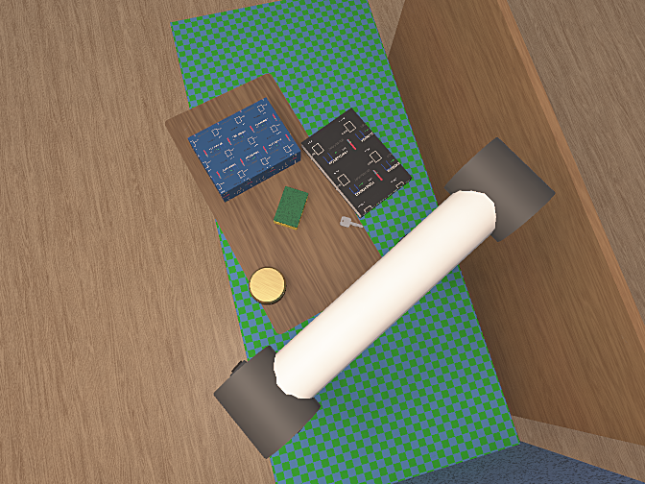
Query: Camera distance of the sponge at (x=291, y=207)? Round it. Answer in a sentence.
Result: The sponge at (x=291, y=207) lies at roughly 115 centimeters from the camera.
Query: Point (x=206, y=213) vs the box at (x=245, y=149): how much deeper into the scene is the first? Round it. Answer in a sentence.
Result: Depth-wise, point (x=206, y=213) exceeds the box at (x=245, y=149) by 95 centimeters.
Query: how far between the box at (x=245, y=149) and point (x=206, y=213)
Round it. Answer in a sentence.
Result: The vector from the box at (x=245, y=149) to point (x=206, y=213) has a length of 100 centimeters.
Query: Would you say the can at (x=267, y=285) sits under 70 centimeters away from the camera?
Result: no
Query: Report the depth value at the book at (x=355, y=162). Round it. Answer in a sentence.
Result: In this image, the depth of the book at (x=355, y=162) is roughly 119 centimeters.
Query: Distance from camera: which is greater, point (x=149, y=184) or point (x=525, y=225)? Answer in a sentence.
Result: Between point (x=525, y=225) and point (x=149, y=184), the one that lies farther from the camera is point (x=149, y=184).
